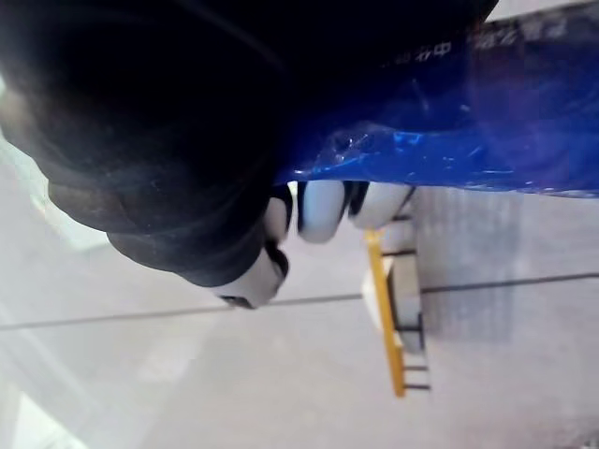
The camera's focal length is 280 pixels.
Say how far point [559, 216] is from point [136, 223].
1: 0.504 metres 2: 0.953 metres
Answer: 1
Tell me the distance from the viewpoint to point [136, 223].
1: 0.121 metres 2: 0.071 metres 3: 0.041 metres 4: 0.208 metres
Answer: 2
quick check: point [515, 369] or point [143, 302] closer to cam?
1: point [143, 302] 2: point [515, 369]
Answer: 2
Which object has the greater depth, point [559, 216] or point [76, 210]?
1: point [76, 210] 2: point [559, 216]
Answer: 2
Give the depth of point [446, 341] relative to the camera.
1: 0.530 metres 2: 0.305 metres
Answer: 1
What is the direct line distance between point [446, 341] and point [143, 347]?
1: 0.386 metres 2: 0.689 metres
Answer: 2
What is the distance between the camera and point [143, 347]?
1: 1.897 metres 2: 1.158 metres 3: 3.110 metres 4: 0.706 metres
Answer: 4
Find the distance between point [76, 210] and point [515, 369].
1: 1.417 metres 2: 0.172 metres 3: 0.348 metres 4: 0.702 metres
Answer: 4
